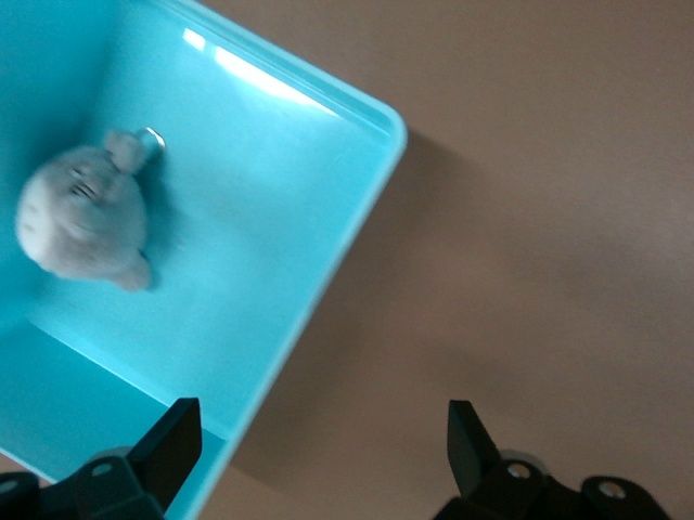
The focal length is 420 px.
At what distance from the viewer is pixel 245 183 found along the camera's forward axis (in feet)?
1.03

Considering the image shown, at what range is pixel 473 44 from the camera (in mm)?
263

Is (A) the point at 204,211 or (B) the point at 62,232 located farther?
(A) the point at 204,211

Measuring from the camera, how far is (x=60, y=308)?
14.70 inches

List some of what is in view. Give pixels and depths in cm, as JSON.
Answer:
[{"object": "blue container", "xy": [272, 217], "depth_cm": 31.6}]

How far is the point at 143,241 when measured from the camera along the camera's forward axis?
0.33 meters

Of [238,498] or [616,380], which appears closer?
[616,380]

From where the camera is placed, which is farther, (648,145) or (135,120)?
(135,120)

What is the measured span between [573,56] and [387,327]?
0.22 m

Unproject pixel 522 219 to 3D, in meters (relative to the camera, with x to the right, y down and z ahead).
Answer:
(0.117, -0.031, 0.285)

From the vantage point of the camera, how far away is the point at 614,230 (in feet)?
0.91

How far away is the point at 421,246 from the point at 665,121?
0.17 meters

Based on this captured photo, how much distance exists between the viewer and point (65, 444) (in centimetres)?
31.0

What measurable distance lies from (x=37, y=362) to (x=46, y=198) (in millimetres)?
170

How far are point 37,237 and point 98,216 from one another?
0.129ft

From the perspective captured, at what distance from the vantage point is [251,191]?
1.029 feet

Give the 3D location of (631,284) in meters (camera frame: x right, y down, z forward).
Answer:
(0.192, 0.013, 0.284)

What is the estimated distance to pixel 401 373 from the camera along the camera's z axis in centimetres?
33.2
